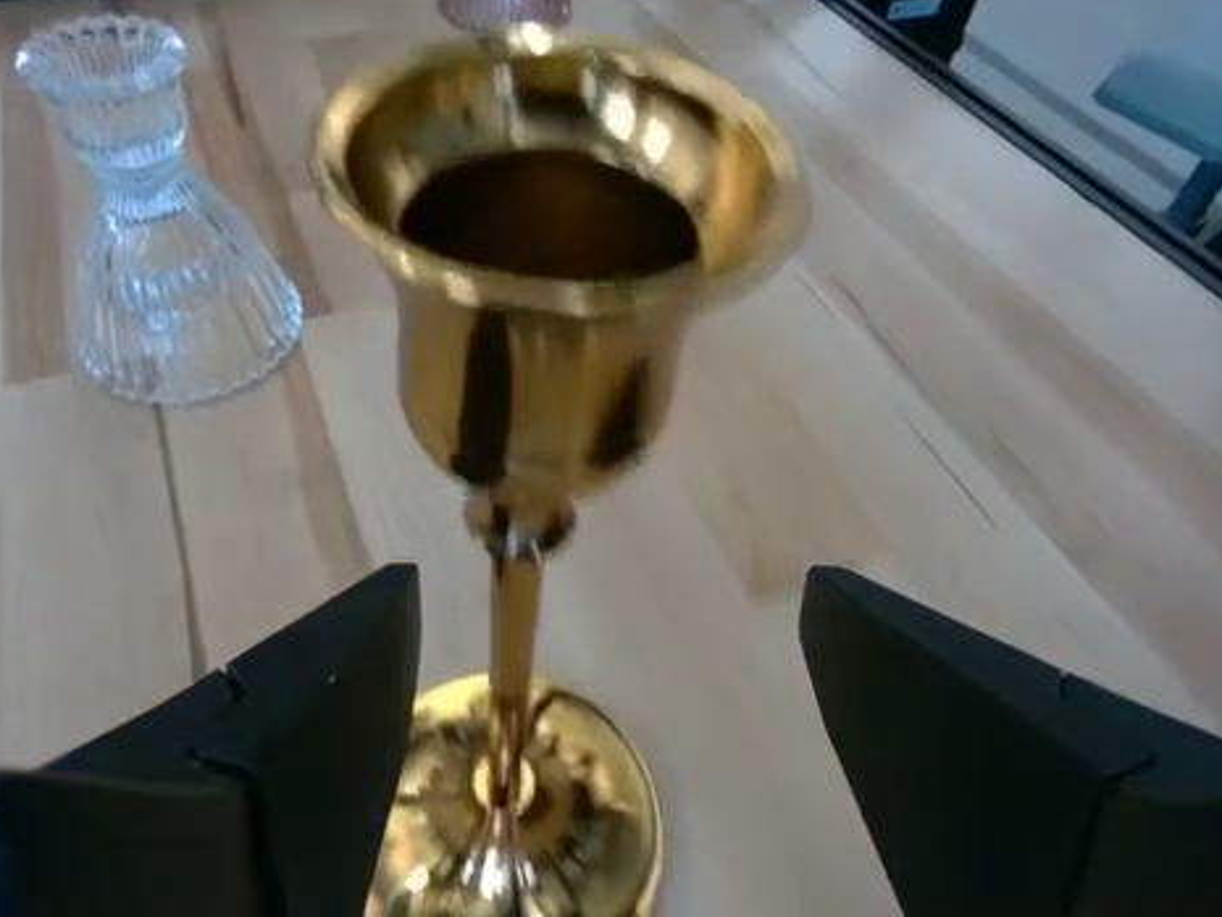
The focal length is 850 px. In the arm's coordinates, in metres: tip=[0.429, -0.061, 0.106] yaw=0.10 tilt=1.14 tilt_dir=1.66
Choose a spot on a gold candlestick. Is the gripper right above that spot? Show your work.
Gold candlestick: at (529, 445)
Spot straight below the gripper: (617, 600)
Gap right in the image ~ -0.012 m
Gap up in the image ~ -0.002 m
Image right, in the arm's axes = (cos(yaw), sin(yaw)) = (cos(0.10), sin(0.10)) = (0.995, 0.100)
Image up, in the arm's axes = (-sin(yaw), cos(yaw)) = (-0.100, 0.995)
Move = gap right * image right + gap up * image up = -0.012 * (0.995, 0.100) + (-0.002) * (-0.100, 0.995) = (-0.012, -0.003) m
New position = tip + move = (0.429, -0.061) + (-0.012, -0.003) = (0.417, -0.064) m
Length of the move = sqrt((-0.012)**2 + (-0.003)**2) = 0.012 m
Lined up (within 0.02 m)? 0.012 < 0.02, so yes
